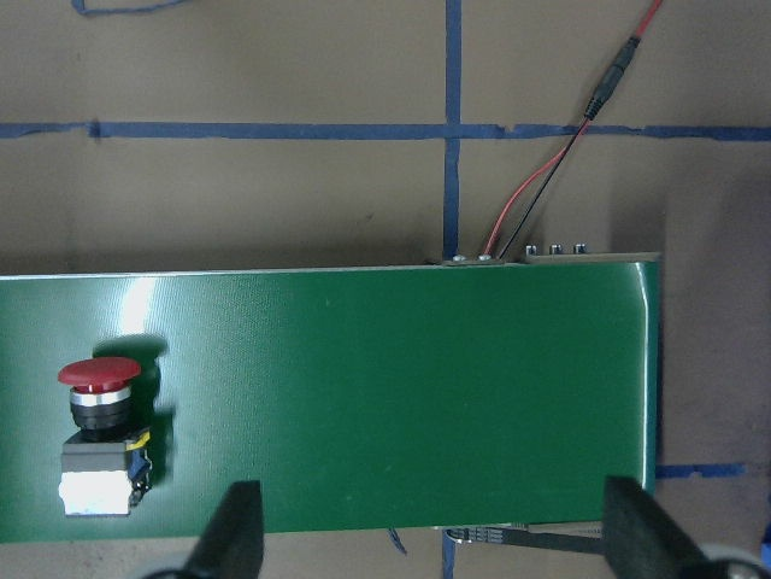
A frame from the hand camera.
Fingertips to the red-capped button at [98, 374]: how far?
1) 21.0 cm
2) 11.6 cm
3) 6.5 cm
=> 1
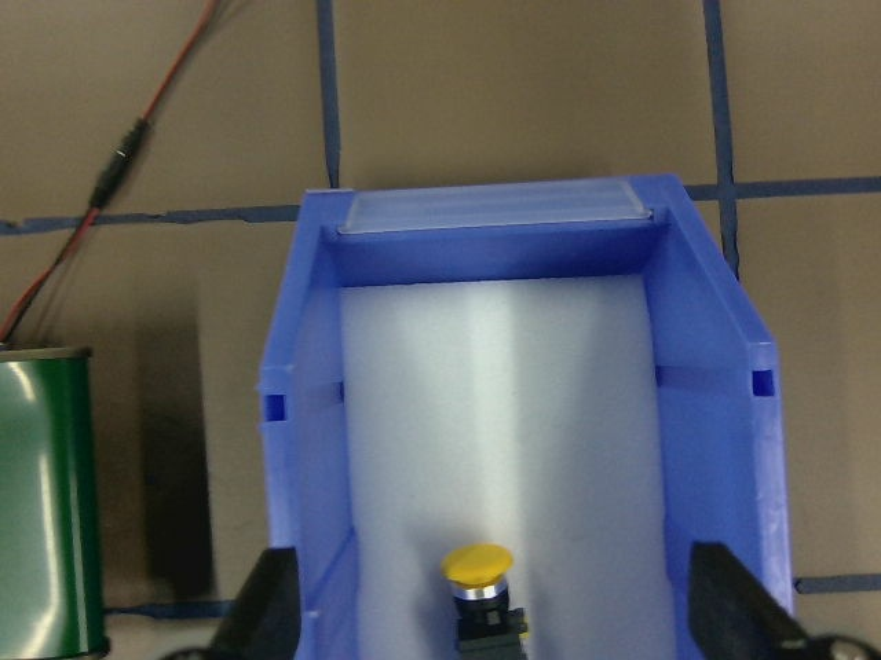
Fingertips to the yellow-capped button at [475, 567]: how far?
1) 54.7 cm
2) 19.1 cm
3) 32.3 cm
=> 2
